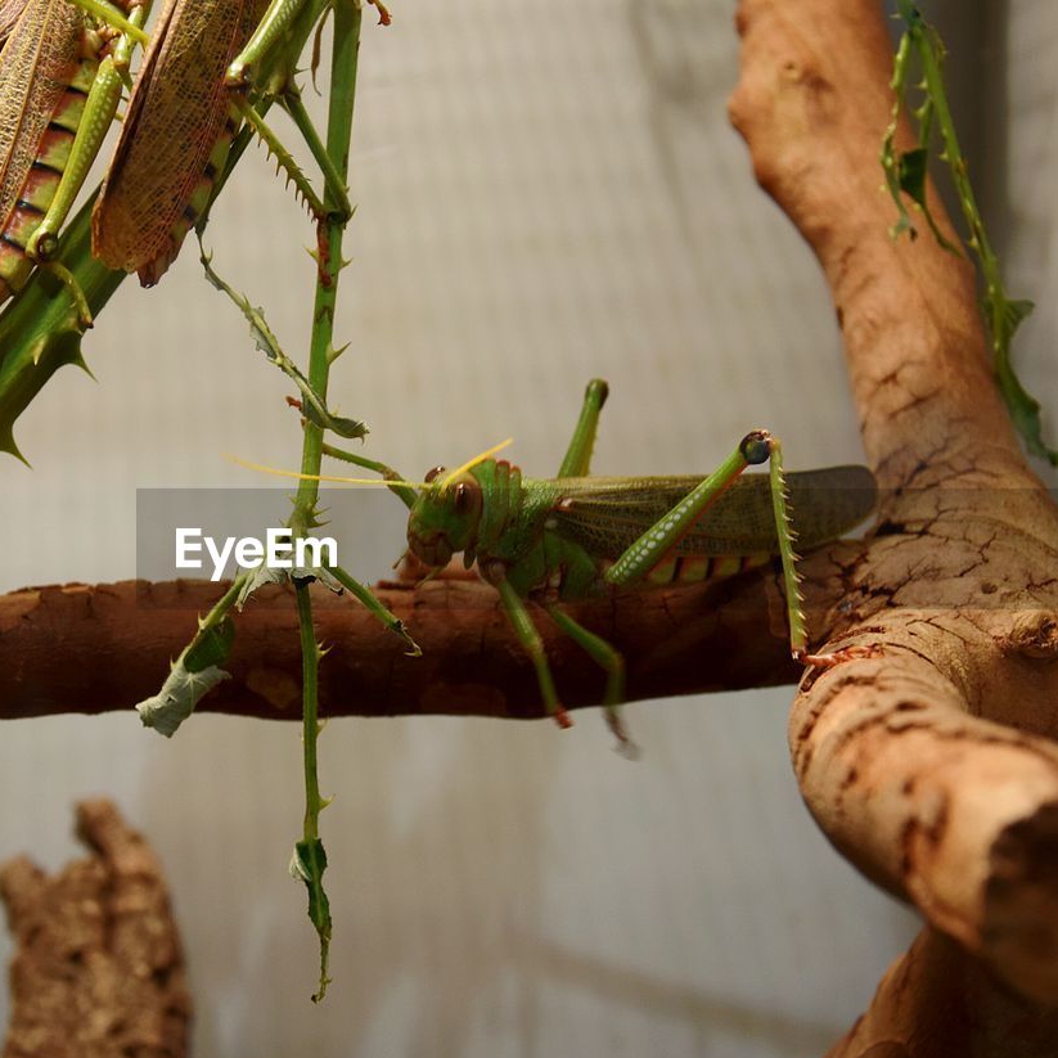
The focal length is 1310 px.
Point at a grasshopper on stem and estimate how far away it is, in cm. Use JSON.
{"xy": [624, 532], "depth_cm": 24.3}
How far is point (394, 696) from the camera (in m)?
0.230
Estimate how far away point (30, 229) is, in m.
0.182
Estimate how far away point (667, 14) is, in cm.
32.7
